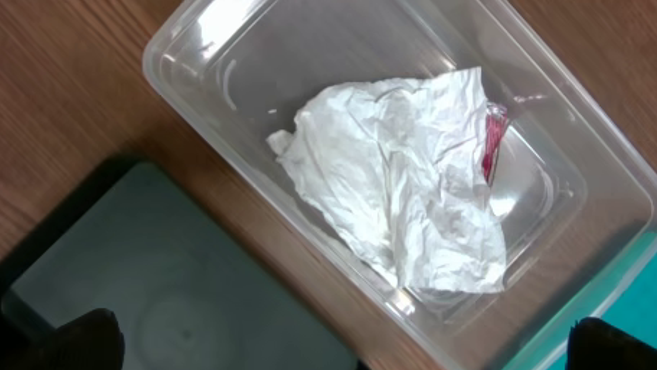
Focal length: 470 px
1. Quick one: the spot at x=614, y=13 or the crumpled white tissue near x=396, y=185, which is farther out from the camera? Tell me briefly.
the spot at x=614, y=13
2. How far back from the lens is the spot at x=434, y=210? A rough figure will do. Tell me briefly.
33 centimeters from the camera.
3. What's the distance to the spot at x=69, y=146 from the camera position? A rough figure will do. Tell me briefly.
It's roughly 37 centimeters from the lens.
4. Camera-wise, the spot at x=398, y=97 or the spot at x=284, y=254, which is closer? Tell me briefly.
Going with the spot at x=398, y=97.
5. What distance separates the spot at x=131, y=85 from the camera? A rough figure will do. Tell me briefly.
It's 37 centimeters away.
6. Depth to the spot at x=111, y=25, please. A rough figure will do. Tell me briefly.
Depth: 36 centimeters.
